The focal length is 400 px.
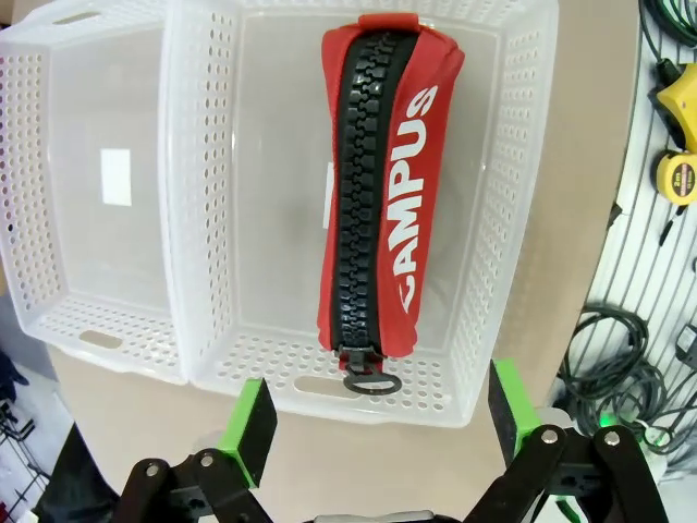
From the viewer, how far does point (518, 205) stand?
0.668 ft

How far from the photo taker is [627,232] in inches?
15.55

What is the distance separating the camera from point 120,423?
1.448ft

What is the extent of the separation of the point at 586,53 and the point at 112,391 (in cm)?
59.5

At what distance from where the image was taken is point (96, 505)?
1229mm

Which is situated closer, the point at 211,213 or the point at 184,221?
the point at 184,221

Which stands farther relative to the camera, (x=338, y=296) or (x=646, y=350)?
(x=646, y=350)

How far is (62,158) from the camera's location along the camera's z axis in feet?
0.976

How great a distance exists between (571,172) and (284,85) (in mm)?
220

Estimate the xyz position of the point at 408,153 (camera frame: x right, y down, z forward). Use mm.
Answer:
(29, -57, 188)

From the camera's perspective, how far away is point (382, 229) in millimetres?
187

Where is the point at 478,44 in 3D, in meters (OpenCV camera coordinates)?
(0.088, -0.153, 0.230)

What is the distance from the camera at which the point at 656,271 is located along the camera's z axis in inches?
16.01

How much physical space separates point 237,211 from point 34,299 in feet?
0.800

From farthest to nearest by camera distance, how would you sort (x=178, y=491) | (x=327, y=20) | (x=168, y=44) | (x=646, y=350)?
1. (x=646, y=350)
2. (x=327, y=20)
3. (x=168, y=44)
4. (x=178, y=491)

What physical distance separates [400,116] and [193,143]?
138 millimetres

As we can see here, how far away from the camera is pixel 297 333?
336mm

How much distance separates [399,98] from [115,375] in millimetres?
433

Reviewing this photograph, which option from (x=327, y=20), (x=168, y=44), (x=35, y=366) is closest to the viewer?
(x=168, y=44)

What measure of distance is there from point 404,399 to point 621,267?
34.0 cm

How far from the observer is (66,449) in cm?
125.7

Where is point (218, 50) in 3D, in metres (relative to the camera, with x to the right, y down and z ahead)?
(-0.089, -0.147, 0.229)

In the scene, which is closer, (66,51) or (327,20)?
(327,20)
